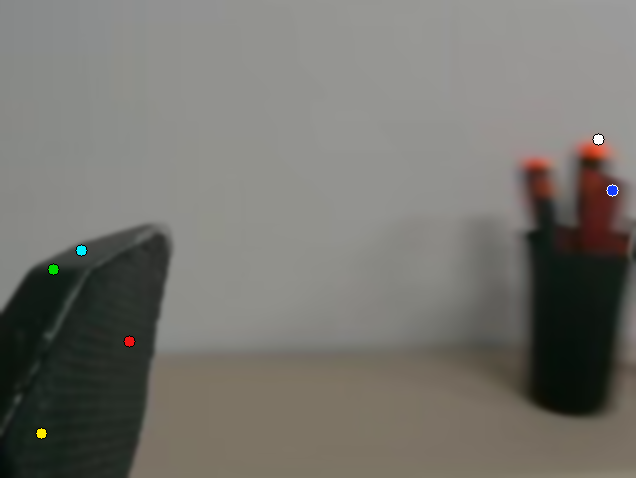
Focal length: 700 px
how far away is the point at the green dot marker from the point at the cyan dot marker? approx 12mm
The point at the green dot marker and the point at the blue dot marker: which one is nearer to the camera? The point at the green dot marker is closer to the camera.
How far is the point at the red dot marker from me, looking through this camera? I'd estimate 88mm.
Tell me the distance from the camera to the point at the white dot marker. Maybe 556mm.
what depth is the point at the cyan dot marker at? 88mm, roughly.
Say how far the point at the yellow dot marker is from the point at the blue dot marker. Approximately 464mm.
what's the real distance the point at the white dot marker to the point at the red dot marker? Looks like 540mm.
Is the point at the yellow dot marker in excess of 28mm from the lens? Yep.
